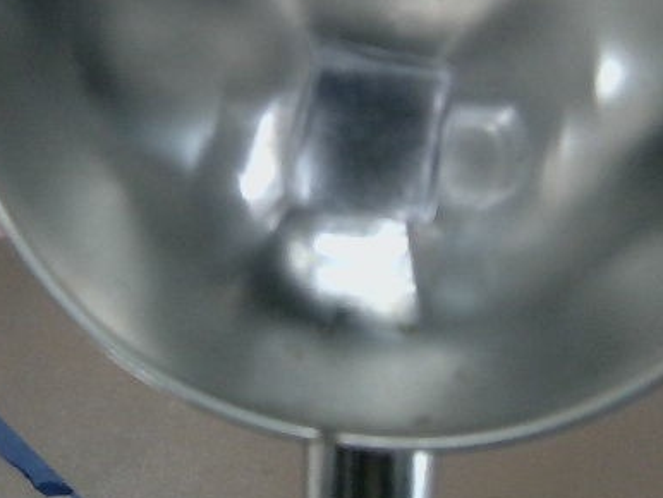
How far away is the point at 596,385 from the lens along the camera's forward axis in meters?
0.10

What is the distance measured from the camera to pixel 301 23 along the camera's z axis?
11.3 centimetres

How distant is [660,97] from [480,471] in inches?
7.40

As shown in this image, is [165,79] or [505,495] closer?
[165,79]

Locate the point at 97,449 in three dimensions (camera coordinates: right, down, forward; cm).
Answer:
(-7.9, 6.7, 26.7)

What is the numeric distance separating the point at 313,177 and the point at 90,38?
0.04 m

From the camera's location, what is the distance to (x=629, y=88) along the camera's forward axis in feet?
0.36

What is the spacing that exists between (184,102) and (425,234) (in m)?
0.04

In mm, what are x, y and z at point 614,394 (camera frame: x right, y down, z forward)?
(34, 17, 100)

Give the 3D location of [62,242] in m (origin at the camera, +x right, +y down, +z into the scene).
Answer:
(-0.035, -0.001, 0.103)

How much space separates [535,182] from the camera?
4.41 inches

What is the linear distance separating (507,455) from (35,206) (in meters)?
0.21

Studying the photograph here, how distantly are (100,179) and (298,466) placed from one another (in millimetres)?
182

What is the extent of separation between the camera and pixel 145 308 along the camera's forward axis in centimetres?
10.5

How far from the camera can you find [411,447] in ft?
0.33

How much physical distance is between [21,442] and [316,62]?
0.680 ft

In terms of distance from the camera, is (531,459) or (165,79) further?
(531,459)

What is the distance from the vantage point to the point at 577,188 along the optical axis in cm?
11.1

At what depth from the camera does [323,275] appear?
110mm

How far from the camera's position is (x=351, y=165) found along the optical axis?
0.360ft
